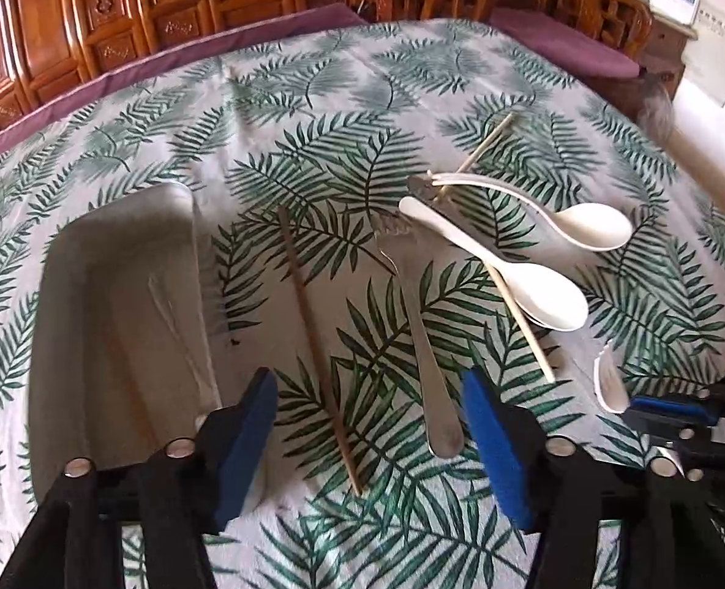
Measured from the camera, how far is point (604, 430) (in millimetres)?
182

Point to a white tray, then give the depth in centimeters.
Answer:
(65,291), 20.6 centimeters

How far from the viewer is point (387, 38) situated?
0.498 metres

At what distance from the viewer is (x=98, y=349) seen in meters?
0.216

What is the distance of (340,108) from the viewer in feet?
1.206

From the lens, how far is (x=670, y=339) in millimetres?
210

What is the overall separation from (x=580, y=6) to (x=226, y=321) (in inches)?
60.67

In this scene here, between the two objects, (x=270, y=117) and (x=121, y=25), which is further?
(x=121, y=25)

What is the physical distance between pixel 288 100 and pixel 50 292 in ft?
1.042

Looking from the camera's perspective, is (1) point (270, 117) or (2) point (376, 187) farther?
(1) point (270, 117)

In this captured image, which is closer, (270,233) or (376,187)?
(270,233)

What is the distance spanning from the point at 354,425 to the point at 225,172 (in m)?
0.244

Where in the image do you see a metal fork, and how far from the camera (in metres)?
(427,352), 0.209 metres

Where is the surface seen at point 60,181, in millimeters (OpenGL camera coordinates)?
(-366, 131, -330)

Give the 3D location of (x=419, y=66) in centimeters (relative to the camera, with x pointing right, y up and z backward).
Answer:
(7.5, 30.4, -43.3)

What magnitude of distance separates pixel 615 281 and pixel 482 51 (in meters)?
0.440

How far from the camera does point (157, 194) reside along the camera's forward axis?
226mm

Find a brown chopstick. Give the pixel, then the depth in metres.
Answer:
(316, 346), 0.220 metres

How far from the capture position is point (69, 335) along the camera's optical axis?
199 mm

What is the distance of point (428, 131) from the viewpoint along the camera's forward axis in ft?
1.116
